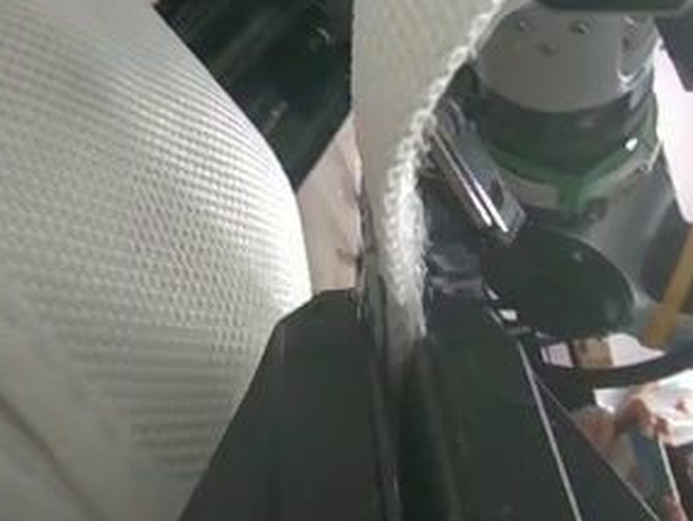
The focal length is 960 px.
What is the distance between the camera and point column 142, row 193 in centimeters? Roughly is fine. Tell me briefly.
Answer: Its depth is about 10 centimetres.
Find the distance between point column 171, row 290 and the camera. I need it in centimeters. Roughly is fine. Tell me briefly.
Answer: I'd say 9 centimetres.
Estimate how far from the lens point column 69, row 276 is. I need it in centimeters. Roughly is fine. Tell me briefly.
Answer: Somewhere near 8 centimetres.
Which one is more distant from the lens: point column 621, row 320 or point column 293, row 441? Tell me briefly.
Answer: The more distant is point column 621, row 320.
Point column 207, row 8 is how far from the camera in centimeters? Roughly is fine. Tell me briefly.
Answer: About 17 centimetres.
